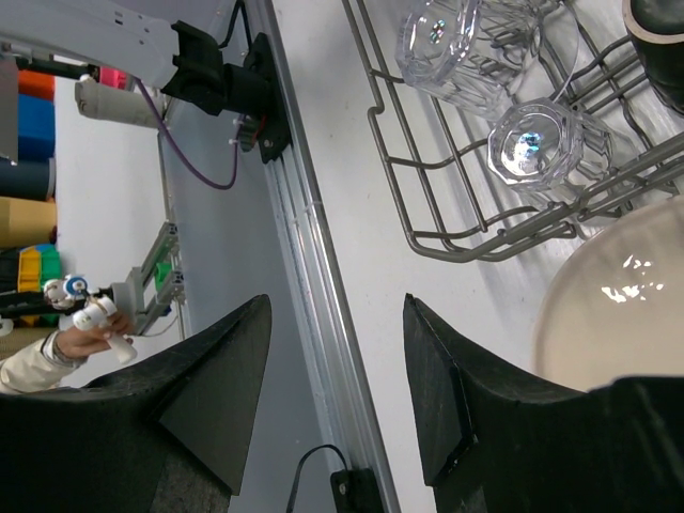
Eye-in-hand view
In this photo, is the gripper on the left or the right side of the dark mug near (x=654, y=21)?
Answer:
Left
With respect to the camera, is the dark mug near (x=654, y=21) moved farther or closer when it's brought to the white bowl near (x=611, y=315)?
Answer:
Farther
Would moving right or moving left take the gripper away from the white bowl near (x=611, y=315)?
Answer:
Left
